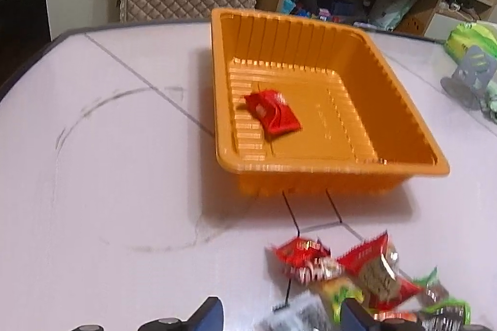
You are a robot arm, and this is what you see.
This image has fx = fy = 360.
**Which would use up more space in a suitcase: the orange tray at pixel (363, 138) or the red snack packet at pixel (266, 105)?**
The orange tray

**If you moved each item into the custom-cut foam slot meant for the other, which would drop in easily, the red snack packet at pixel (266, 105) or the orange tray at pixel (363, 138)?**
The red snack packet

